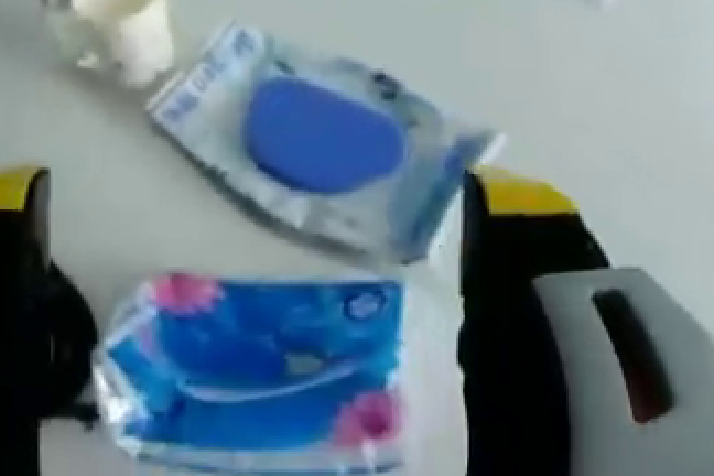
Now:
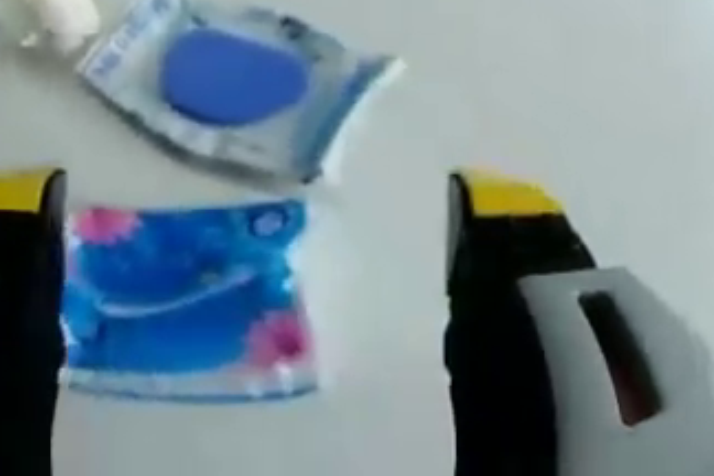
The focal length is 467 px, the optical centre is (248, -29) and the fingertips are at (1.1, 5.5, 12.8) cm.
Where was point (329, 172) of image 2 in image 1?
[431, 256]
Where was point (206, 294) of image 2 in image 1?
[301, 386]
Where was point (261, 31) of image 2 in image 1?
[351, 86]
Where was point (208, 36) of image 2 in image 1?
[294, 85]
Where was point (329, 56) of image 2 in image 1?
[426, 122]
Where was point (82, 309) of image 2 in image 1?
[159, 386]
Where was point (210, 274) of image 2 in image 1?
[302, 358]
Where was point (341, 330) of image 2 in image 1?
[432, 408]
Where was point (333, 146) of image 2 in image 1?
[435, 228]
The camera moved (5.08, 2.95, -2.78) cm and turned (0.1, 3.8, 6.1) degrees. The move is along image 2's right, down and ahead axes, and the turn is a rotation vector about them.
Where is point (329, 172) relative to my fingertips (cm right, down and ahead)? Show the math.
Same point in image 1: (431, 256)
Lens distortion: too large to triangulate
Depth ≈ 21.2 cm
Right of the camera ≈ 4.0 cm
Down from the camera ≈ 9.9 cm
Offset = (right, down, depth) - fingertips = (4.0, 9.9, 21.2) - (1.1, 5.5, 12.8) = (2.9, 4.4, 8.4) cm
If I closed now, would that point be between the fingertips? no
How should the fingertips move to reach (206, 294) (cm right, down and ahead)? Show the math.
Same point in image 1: (301, 386)
Lens distortion: too large to triangulate
Depth ≈ 16.3 cm
Right of the camera ≈ -1.8 cm
Down from the camera ≈ 13.7 cm
Offset = (right, down, depth) - fingertips = (-1.8, 13.7, 16.3) - (1.1, 5.5, 12.8) = (-2.9, 8.2, 3.5) cm
If I closed now, would that point be between the fingertips? no
